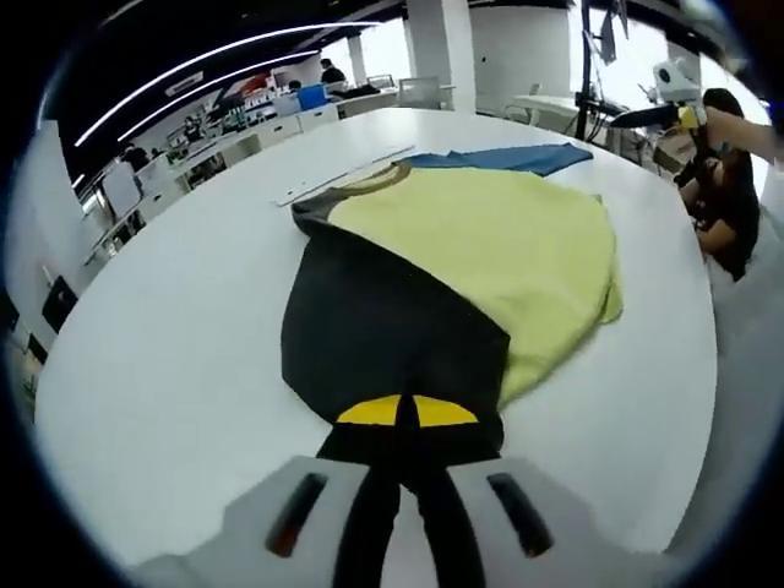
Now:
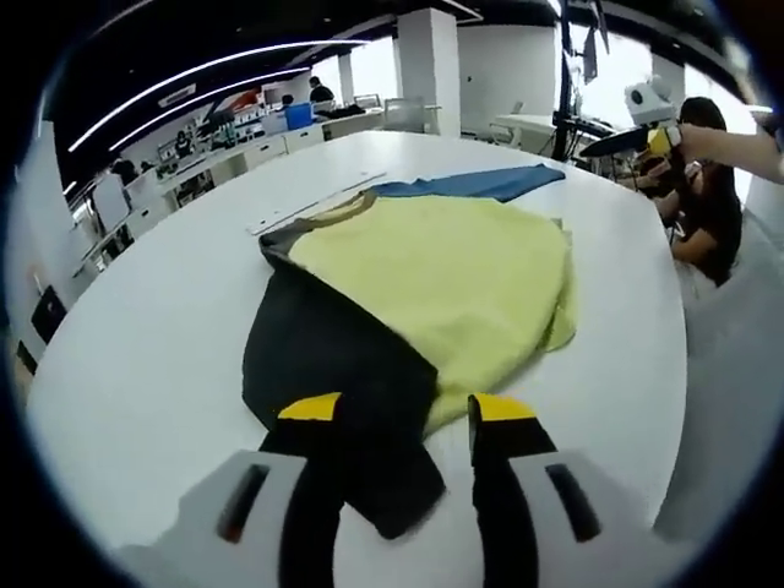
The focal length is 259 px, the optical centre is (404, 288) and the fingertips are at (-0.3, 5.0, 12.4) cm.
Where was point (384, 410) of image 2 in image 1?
[457, 382]
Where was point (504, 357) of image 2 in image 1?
[568, 328]
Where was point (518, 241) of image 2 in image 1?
[563, 215]
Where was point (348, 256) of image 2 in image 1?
[392, 224]
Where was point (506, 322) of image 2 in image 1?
[567, 294]
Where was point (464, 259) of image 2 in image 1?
[514, 229]
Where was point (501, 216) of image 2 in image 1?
[543, 189]
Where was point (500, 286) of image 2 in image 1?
[554, 257]
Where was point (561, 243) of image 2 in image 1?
[605, 218]
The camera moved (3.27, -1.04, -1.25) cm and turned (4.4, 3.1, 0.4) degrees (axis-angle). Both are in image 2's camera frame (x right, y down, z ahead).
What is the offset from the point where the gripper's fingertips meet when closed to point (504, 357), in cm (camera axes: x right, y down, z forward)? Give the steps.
In image 1: (568, 328)
Lens distortion: too large to triangulate
Estimated depth ≈ 15.6 cm
Right of the camera ≈ 6.5 cm
Down from the camera ≈ 4.5 cm
From the fingertips = (right, down, depth) - fingertips = (6.5, 4.5, 15.6) - (-0.3, 5.0, 12.4) = (6.8, -0.5, 3.2) cm
Would the fingertips close on that exact spot? no
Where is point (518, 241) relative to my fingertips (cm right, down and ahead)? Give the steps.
In image 1: (563, 215)
Lens distortion: too large to triangulate
Estimated depth ≈ 25.0 cm
Right of the camera ≈ 12.0 cm
Down from the camera ≈ -4.9 cm
From the fingertips = (right, down, depth) - fingertips = (12.0, -4.9, 25.0) - (-0.3, 5.0, 12.4) = (12.3, -9.9, 12.6) cm
Would the fingertips close on that exact spot? no
